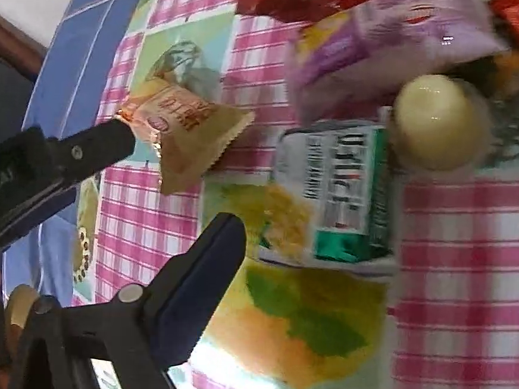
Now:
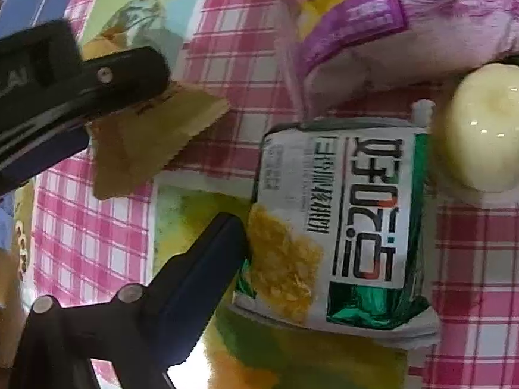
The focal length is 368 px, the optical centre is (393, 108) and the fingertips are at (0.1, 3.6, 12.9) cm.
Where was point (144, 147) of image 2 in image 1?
[194, 154]
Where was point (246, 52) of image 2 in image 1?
[268, 81]
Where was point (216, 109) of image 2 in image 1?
[243, 123]
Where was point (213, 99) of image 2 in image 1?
[241, 116]
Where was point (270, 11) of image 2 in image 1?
[283, 49]
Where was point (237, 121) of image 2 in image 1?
[263, 131]
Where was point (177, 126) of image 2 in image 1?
[217, 137]
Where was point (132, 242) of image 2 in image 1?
[184, 229]
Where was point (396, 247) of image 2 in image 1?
[362, 205]
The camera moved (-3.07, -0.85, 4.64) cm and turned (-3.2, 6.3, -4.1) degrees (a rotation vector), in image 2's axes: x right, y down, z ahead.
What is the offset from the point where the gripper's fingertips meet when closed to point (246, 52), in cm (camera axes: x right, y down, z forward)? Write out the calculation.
Same point in image 1: (268, 81)
Lens distortion: too large to triangulate
Depth ≈ 15.2 cm
Right of the camera ≈ -6.5 cm
Down from the camera ≈ -2.5 cm
From the fingertips = (right, down, depth) − fingertips = (-6.5, -2.5, 15.2) − (0.1, 3.6, 12.9) = (-6.6, -6.1, 2.3) cm
If I closed now, would that point be between the fingertips? no
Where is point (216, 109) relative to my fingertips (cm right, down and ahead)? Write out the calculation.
Same point in image 1: (243, 123)
Lens distortion: too large to triangulate
Depth ≈ 13.0 cm
Right of the camera ≈ -6.8 cm
Down from the camera ≈ 0.0 cm
From the fingertips = (right, down, depth) − fingertips = (-6.8, 0.0, 13.0) − (0.1, 3.6, 12.9) = (-6.9, -3.6, 0.1) cm
If I closed now, would that point be between the fingertips? no
